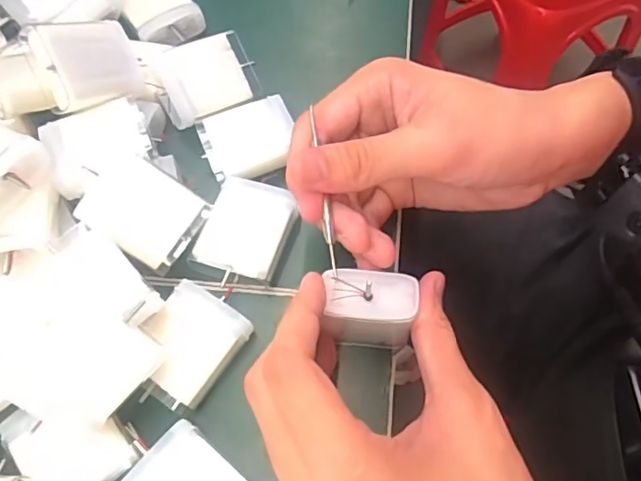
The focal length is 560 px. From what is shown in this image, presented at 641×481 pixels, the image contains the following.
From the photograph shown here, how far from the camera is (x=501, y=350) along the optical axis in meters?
0.439

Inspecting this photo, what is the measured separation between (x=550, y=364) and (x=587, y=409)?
41 mm

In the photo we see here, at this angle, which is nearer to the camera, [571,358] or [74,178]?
[74,178]

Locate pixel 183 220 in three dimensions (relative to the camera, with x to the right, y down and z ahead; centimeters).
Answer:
(-6.7, -1.0, 27.4)

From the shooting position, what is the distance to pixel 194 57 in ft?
1.026

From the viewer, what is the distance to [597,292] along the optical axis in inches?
16.68

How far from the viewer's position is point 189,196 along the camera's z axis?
0.901ft

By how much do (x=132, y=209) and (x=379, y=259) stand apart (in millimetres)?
122

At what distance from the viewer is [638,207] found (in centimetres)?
26.3

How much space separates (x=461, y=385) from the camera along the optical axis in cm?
21.8

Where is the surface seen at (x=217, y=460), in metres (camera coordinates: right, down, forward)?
(-0.044, 0.093, 0.237)

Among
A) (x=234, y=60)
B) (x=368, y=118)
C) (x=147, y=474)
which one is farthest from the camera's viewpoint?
(x=234, y=60)

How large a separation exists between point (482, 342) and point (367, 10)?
0.267 meters

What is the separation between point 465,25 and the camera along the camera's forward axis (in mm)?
1239

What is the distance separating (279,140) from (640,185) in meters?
0.182

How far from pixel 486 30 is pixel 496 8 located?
1.144ft

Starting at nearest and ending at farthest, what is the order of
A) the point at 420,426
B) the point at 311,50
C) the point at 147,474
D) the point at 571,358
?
1. the point at 420,426
2. the point at 147,474
3. the point at 311,50
4. the point at 571,358

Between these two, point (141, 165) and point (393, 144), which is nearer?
point (393, 144)

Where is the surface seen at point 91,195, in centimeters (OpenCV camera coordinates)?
(-10.7, -2.1, 26.4)

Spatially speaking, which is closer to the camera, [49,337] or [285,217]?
[49,337]

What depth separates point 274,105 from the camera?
0.313 metres

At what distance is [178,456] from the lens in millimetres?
234

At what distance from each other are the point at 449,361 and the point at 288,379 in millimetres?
73
